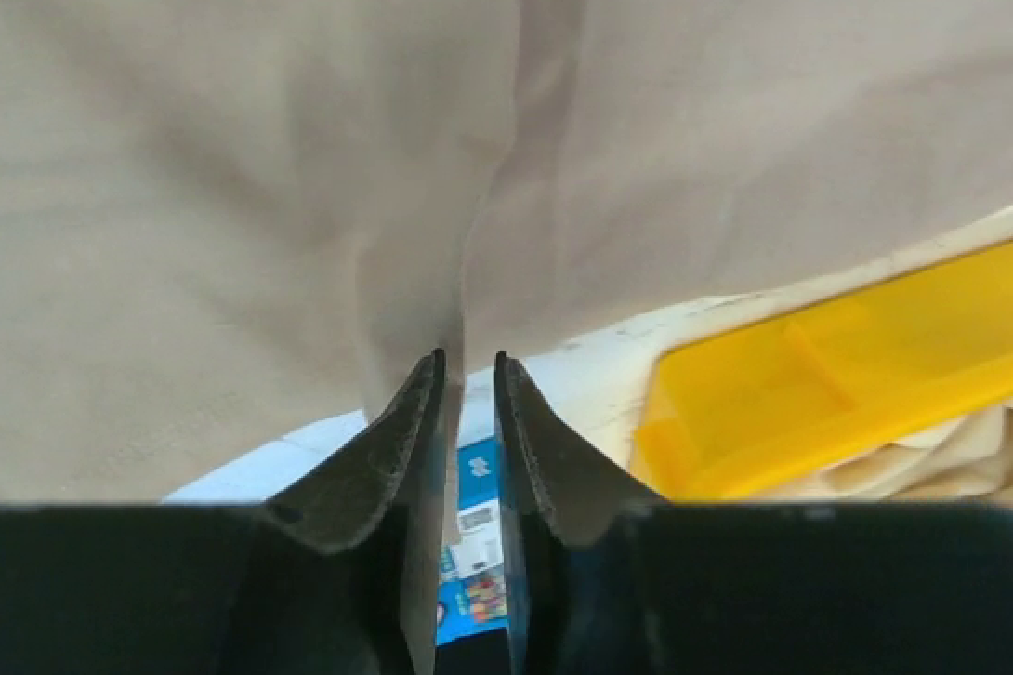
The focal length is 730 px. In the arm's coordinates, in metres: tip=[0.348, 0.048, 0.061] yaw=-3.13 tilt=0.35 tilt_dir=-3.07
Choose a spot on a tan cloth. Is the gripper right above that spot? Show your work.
Tan cloth: at (218, 75)
Spot straight below the gripper: (405, 228)
Gap right in the picture ≈ -0.031 m
Gap up in the picture ≈ 0.049 m
Picture right, in the arm's axes = (cos(yaw), sin(yaw)) = (cos(-3.13), sin(-3.13)) = (-1.000, -0.012)
Picture up, in the arm's axes = (-sin(yaw), cos(yaw)) = (0.012, -1.000)
Move = gap right × picture right + gap up × picture up = -0.031 × (-1.000, -0.012) + 0.049 × (0.012, -1.000) = (0.032, -0.049) m
New position = tip + move = (0.348, 0.048) + (0.032, -0.049) = (0.380, -0.001) m
Length of the move = √(0.032² + (-0.049)²) = 0.059 m
Lined up (within 0.02 m)? 0.059 ≥ 0.02, so no
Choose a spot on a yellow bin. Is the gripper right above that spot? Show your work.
Yellow bin: at (761, 404)
Spot straight below the gripper: (405, 228)
Gap right in the picture ≈ 0.111 m
Gap up in the picture ≈ -0.095 m
Picture right, in the arm's axes = (cos(yaw), sin(yaw)) = (cos(-3.13), sin(-3.13)) = (-1.000, -0.012)
Picture up, in the arm's axes = (-sin(yaw), cos(yaw)) = (0.012, -1.000)
Move = gap right × picture right + gap up × picture up = 0.111 × (-1.000, -0.012) + (-0.095) × (0.012, -1.000) = (-0.112, 0.094) m
New position = tip + move = (0.348, 0.048) + (-0.112, 0.094) = (0.236, 0.142) m
Length of the move = √((-0.112)² + 0.094²) = 0.146 m
Lined up (within 0.02 m)? 0.146 ≥ 0.02, so no
